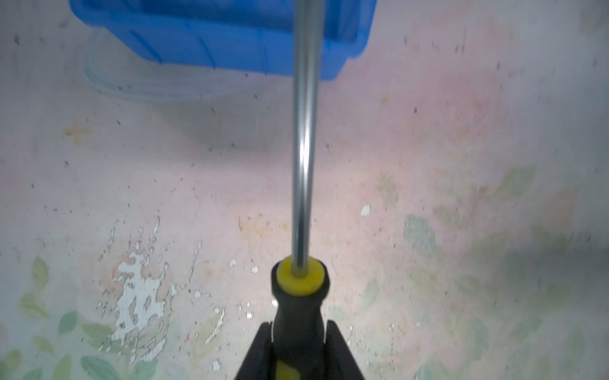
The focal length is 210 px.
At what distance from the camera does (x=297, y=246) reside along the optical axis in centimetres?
6.5

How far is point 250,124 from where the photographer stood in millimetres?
205

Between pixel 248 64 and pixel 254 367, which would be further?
pixel 248 64

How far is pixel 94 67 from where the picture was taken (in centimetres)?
19.1

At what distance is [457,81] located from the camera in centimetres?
21.8

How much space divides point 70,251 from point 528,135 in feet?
1.58

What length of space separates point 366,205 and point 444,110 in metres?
0.12

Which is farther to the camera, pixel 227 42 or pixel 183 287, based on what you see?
pixel 183 287

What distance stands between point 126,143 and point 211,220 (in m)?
0.10

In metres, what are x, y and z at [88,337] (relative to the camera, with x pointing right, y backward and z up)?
(-0.214, -0.215, -0.131)

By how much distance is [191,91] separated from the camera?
19.8 cm

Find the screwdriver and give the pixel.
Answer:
(304, 165)

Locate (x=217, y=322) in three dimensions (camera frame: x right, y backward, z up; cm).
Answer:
(-8.6, -22.4, -12.2)

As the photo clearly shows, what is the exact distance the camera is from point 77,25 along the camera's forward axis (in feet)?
0.61

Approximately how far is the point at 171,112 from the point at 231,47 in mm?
83

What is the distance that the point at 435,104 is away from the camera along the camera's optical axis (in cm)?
21.8

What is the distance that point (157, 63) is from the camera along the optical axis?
0.19 m
